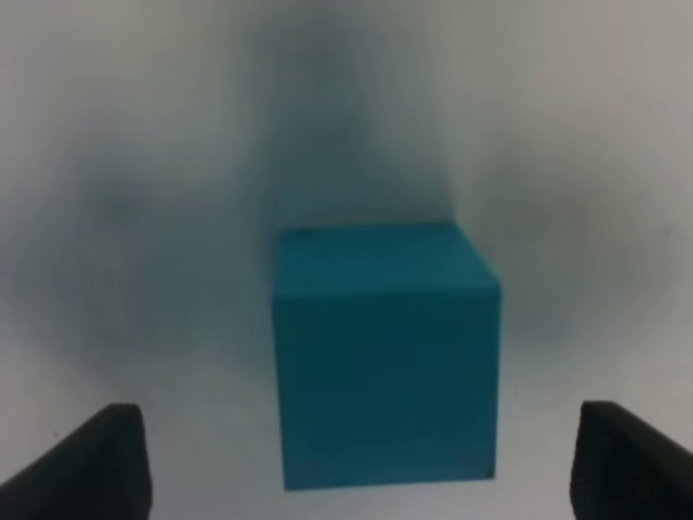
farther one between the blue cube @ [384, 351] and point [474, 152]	point [474, 152]
